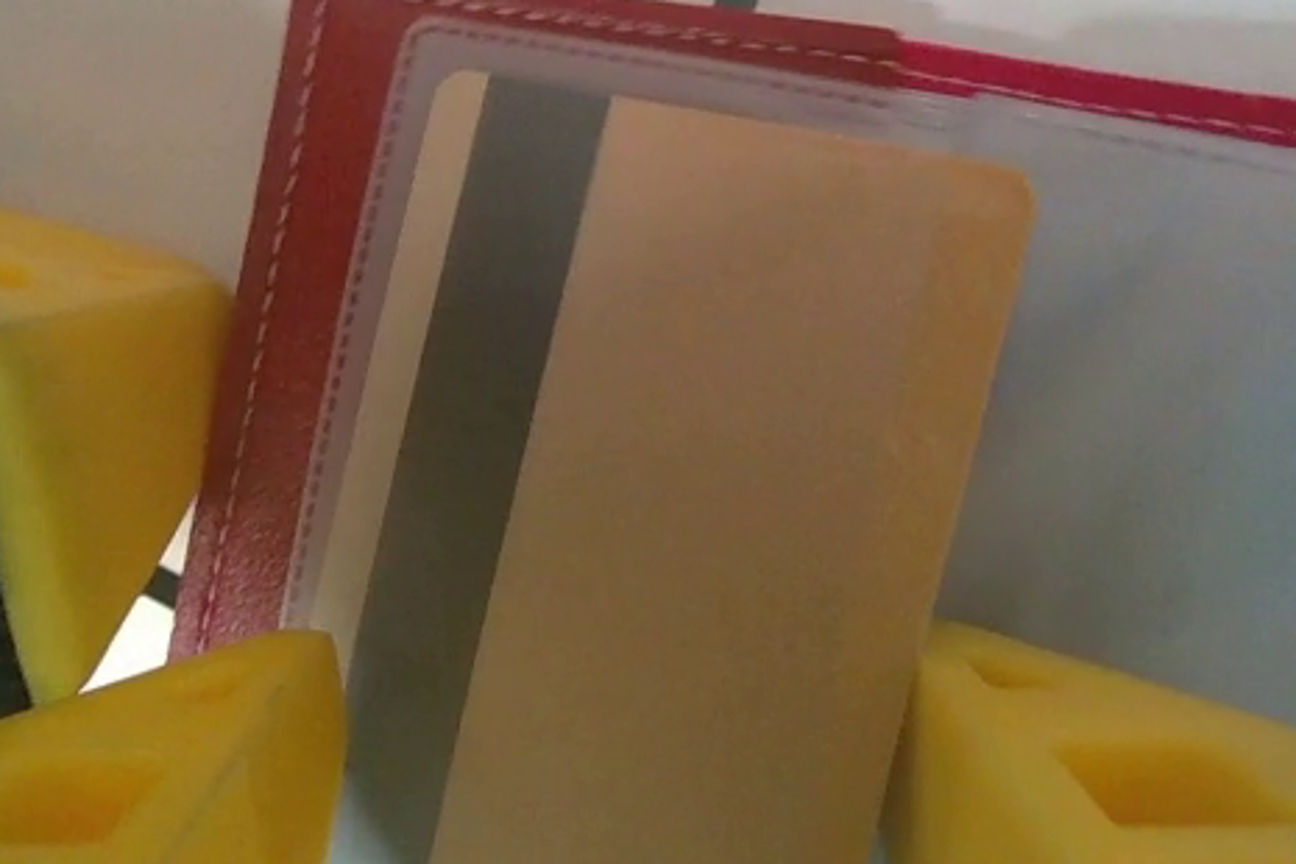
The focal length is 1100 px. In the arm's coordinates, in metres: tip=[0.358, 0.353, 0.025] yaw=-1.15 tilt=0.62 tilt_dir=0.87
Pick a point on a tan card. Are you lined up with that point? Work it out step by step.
Tan card: pixel (717, 517)
Spot straight below the gripper: (600, 682)
Error right in the image ≈ 0.011 m
Error up in the image ≈ 0.015 m
Image right, in the arm's axes = (cos(yaw), sin(yaw)) = (cos(-1.15), sin(-1.15)) = (0.408, -0.913)
Image up, in the arm's axes = (-sin(yaw), cos(yaw)) = (0.913, 0.408)
Move = error right × image right + error up × image up = 0.011 × (0.408, -0.913) + 0.015 × (0.913, 0.408) = (0.018, -0.004) m
New position = tip + move = (0.358, 0.353) + (0.018, -0.004) = (0.376, 0.349) m
Length of the move = √(0.018² + (-0.004)²) = 0.018 m
Lined up (within 0.02 m)? 0.018 < 0.02, so yes
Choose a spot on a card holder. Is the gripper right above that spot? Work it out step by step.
Card holder: pixel (280, 349)
Spot straight below the gripper: (600, 682)
Error right in the image ≈ -0.032 m
Error up in the image ≈ 0.029 m
Image right, in the arm's axes = (cos(yaw), sin(yaw)) = (cos(-1.15), sin(-1.15)) = (0.408, -0.913)
Image up, in the arm's axes = (-sin(yaw), cos(yaw)) = (0.913, 0.408)
Move = error right × image right + error up × image up = -0.032 × (0.408, -0.913) + 0.029 × (0.913, 0.408) = (0.013, 0.041) m
New position = tip + move = (0.358, 0.353) + (0.013, 0.041) = (0.371, 0.394) m
Length of the move = √(0.013² + 0.041²) = 0.043 m
Lined up (within 0.02 m)? 0.043 ≥ 0.02, so no
